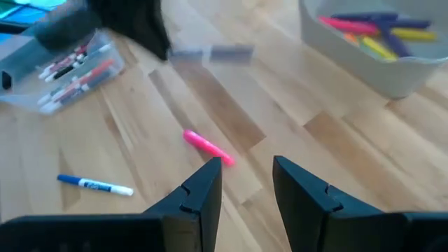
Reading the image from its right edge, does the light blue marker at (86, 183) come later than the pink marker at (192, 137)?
yes
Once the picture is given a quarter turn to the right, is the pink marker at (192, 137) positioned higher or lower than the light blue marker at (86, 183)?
lower
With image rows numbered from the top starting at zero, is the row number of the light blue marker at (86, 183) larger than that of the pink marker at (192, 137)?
yes
